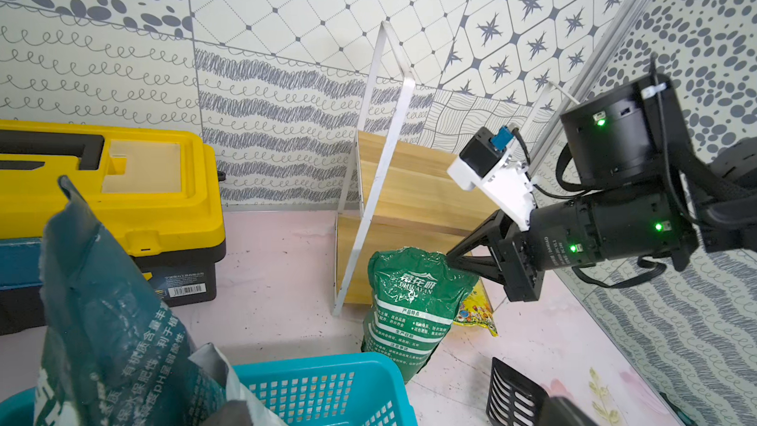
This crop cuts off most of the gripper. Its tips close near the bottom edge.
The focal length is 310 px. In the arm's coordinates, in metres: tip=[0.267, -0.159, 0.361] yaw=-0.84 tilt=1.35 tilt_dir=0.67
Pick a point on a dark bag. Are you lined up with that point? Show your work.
Dark bag: pixel (103, 307)
Spot straight below the gripper: below the image
Offset right in the image ≈ -0.128 m
Offset up in the image ≈ 0.052 m
Image right, in the arm's axes = (cos(yaw), sin(yaw)) = (cos(-0.84), sin(-0.84)) = (0.667, -0.745)
Image up, in the arm's axes = (-sin(yaw), cos(yaw)) = (0.745, 0.667)
Move = offset right × image right + offset up × image up = -0.128 × (0.667, -0.745) + 0.052 × (0.745, 0.667) = (-0.047, 0.130) m
New position = tip + move = (0.267, -0.159) + (-0.047, 0.130) = (0.220, -0.029) m
Length of the move = √((-0.047)² + 0.130²) = 0.138 m
Lined up (within 0.02 m)? 0.138 ≥ 0.02, so no
